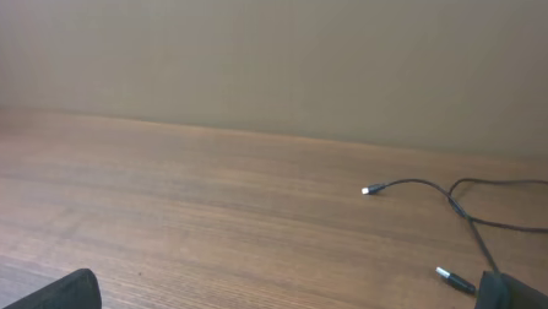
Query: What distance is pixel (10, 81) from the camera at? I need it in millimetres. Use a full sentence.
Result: Pixel (10, 81) lies at roughly 870 millimetres from the camera.
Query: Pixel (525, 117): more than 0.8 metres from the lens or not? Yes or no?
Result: no
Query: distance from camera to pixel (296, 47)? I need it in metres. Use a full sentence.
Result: Pixel (296, 47) is at a depth of 0.618 metres.
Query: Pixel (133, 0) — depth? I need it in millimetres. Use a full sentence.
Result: Relative to the camera, pixel (133, 0) sits at a depth of 683 millimetres.
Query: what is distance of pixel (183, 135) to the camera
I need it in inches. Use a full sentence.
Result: From the viewpoint of this photo, pixel (183, 135) is 27.4 inches away.
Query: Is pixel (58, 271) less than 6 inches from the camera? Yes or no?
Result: no
